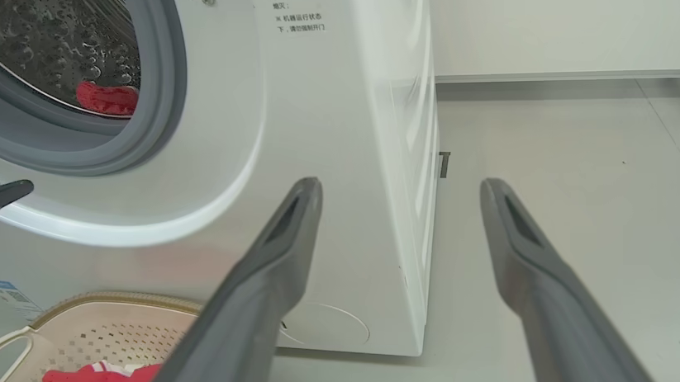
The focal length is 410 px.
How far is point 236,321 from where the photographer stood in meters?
0.071

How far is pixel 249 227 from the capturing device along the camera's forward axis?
0.358 metres

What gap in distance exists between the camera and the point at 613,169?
25.33 inches

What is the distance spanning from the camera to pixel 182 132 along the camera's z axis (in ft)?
1.075

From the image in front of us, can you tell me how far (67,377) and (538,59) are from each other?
0.882 meters

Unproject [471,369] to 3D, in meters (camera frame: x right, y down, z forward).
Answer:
(0.150, 0.206, 0.452)

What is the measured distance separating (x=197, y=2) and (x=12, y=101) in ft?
0.967

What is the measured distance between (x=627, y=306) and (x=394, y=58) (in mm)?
425

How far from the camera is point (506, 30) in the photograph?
74.2 cm

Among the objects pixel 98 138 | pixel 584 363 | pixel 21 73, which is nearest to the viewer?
pixel 584 363

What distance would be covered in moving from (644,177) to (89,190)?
763 millimetres

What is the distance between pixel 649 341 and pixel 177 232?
0.521 metres

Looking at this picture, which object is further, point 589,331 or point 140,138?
point 140,138

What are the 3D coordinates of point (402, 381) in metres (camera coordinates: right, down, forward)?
(0.071, 0.220, 0.461)

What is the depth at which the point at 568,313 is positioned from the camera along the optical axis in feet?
0.228

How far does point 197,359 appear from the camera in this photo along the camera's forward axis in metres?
0.065

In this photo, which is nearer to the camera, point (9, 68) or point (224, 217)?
point (224, 217)

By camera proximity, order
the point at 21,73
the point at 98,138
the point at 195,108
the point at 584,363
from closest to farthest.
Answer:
1. the point at 584,363
2. the point at 195,108
3. the point at 98,138
4. the point at 21,73

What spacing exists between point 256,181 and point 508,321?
0.362m

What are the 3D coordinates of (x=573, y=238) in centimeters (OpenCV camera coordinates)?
(33.8, 6.9, 55.6)

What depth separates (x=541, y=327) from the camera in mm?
72

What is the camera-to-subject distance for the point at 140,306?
1.495ft
